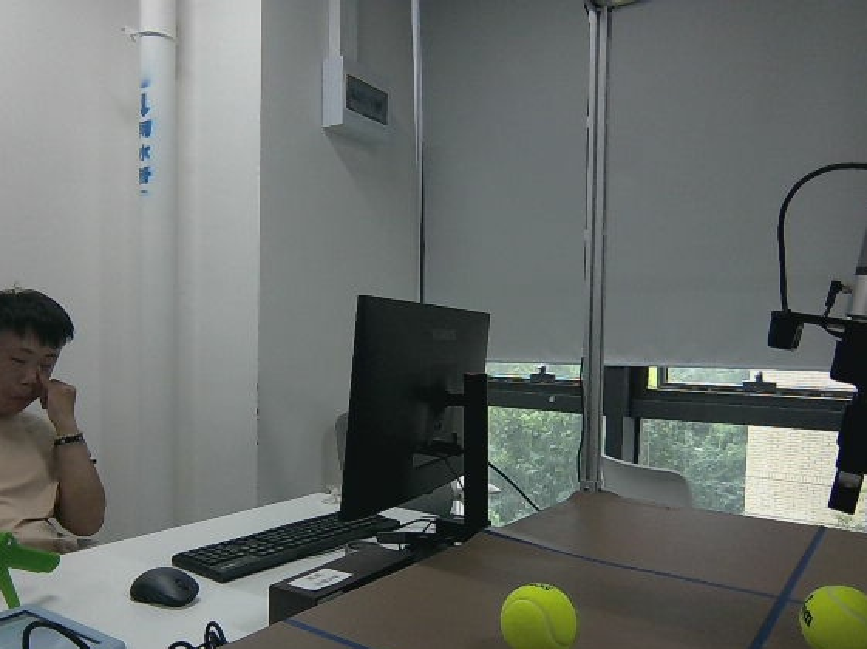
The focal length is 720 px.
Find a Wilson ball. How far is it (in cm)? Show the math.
Position in the image: (540, 625)
Edge pixels: (499, 621), (577, 621)
Span in the image = 577 - 499 = 78 px
True span: about 6.8 cm
Depth = focal length * true span / span in the image = 720 * 6.8 / 78 = 62.8 cm
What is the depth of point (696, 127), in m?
2.496
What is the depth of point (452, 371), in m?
1.262
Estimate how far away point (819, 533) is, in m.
1.098
